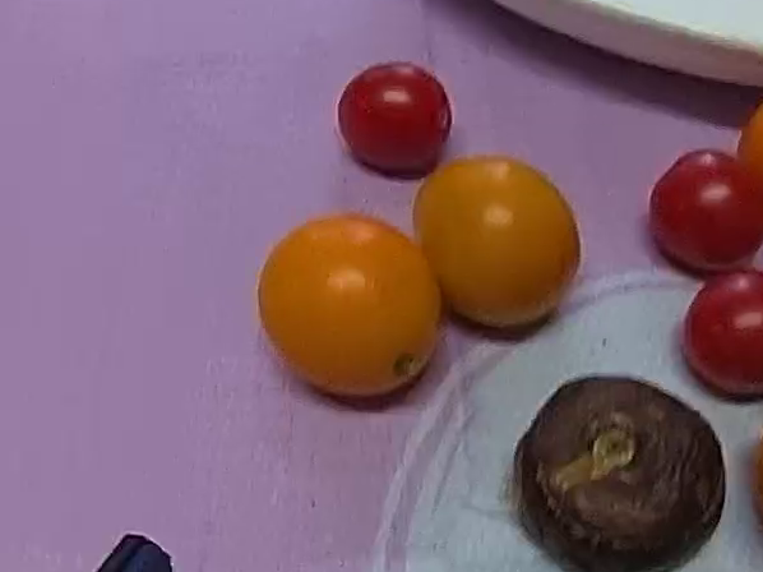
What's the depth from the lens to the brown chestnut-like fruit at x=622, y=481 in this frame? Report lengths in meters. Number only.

0.142

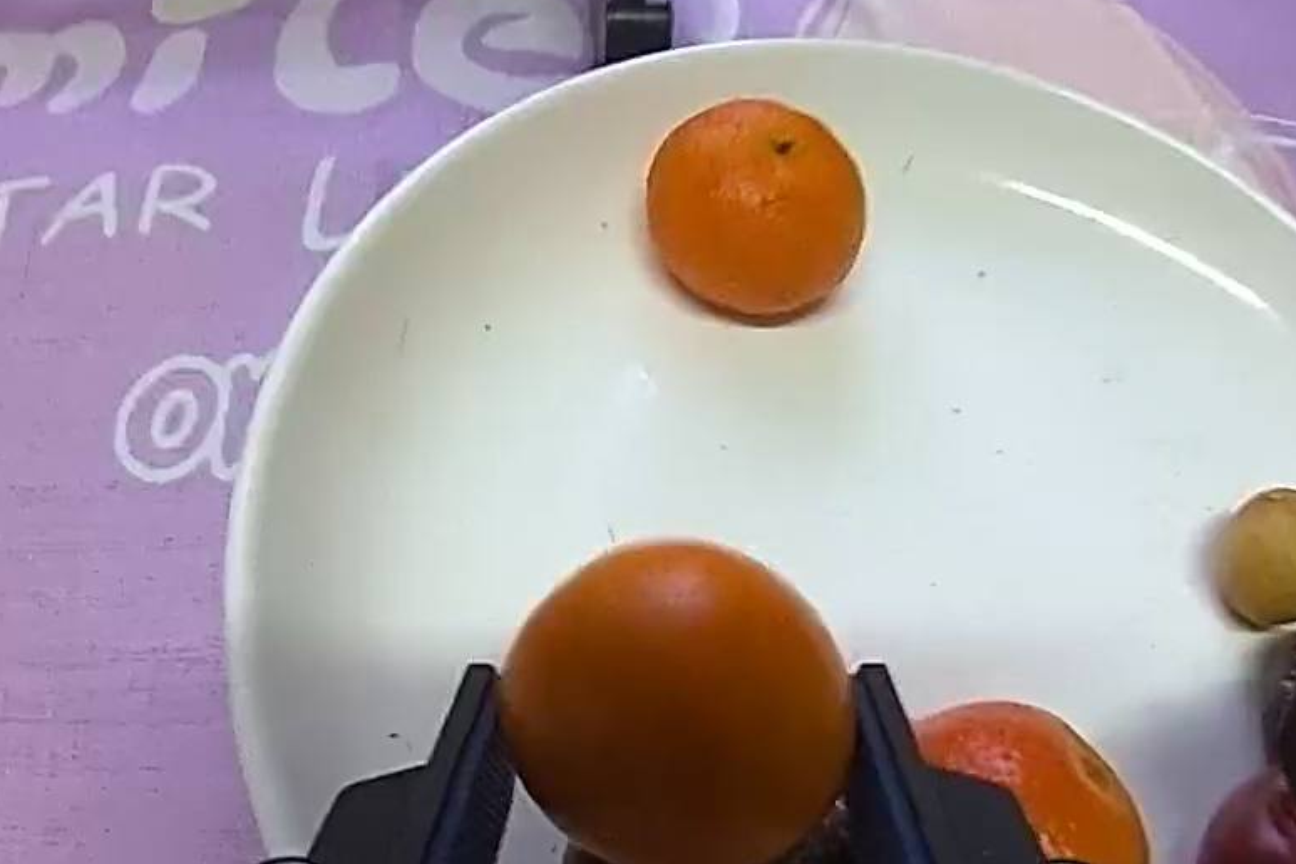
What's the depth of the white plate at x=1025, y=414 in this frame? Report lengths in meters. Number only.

0.205

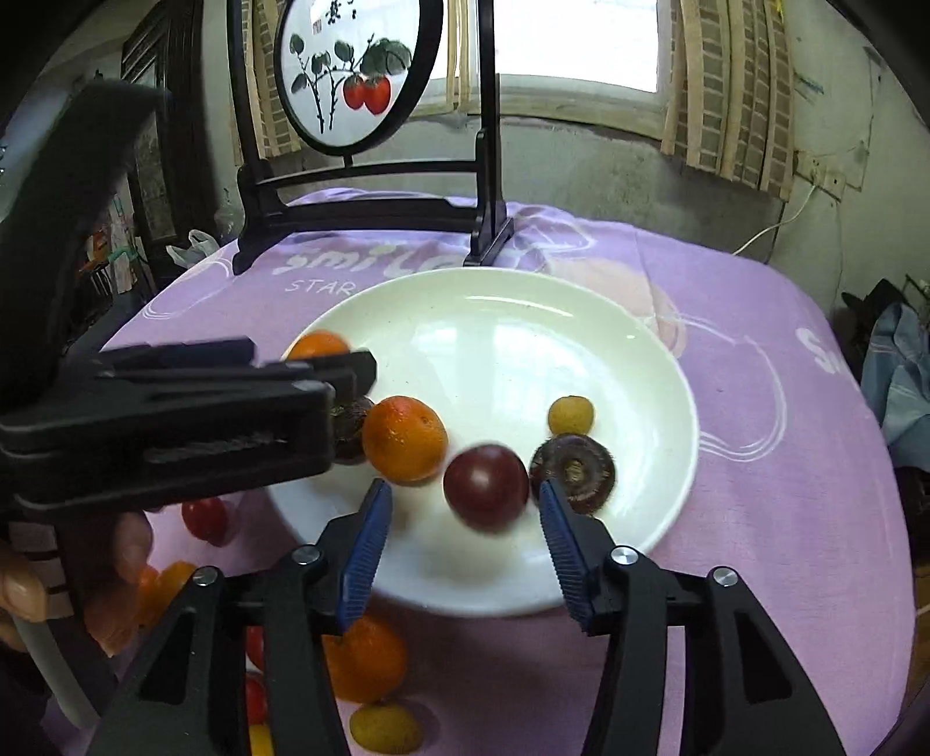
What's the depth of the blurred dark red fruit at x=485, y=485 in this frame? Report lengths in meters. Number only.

0.142

